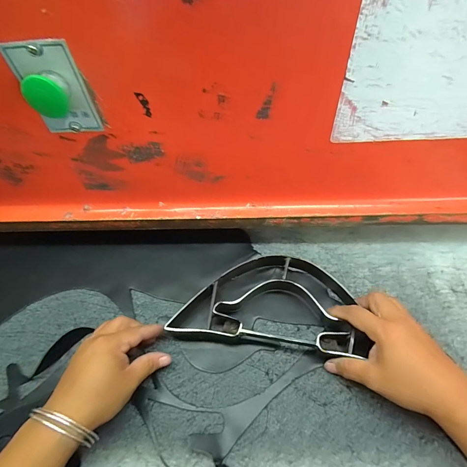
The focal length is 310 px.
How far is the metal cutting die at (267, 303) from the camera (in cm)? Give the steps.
Opposite edges: (167, 322), (372, 346)
Physical span ~ 26.6 cm
Span in the image = sqrt((372 - 167)**2 + (346 - 322)**2) = 206 px
Depth = focal length * physical span / span in the image = 310 * 26.6 / 206 = 40.0 cm
